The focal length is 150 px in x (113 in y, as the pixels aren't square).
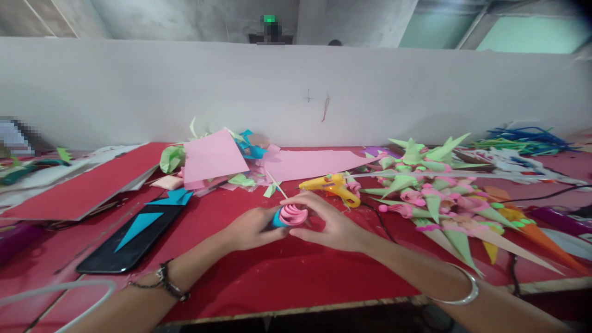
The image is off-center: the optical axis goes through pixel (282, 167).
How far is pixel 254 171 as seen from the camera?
440 mm

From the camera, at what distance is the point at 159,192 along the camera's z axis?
363 millimetres

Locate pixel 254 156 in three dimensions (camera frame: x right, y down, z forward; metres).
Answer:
(-0.089, -0.049, 0.471)

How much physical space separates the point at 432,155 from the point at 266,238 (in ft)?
1.417

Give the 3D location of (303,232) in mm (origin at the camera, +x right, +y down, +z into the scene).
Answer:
(26, 105, 180)

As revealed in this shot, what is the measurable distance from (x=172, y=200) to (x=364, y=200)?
0.423 metres

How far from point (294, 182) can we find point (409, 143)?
11.73 inches

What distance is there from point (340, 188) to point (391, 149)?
1.630 ft

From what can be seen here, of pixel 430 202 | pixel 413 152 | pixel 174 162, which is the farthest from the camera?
pixel 174 162

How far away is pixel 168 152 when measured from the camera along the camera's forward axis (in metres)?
0.396

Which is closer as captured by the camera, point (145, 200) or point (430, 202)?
point (430, 202)

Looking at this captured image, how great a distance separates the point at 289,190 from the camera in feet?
1.199

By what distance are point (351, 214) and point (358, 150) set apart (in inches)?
16.09

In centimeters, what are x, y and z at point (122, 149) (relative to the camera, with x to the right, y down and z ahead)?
(-56.7, -8.9, 51.6)

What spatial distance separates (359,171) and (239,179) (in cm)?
34.1

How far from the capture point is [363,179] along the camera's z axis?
1.391ft

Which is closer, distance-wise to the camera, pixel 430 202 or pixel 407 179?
pixel 430 202

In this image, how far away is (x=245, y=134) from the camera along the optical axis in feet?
1.569

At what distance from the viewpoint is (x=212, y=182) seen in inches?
15.26

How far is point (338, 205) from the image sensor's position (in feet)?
1.057

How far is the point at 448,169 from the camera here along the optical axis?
32.9 cm

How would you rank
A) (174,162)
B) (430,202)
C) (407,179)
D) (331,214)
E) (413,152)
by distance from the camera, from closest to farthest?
1. (331,214)
2. (430,202)
3. (407,179)
4. (413,152)
5. (174,162)

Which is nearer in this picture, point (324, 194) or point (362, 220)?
point (362, 220)
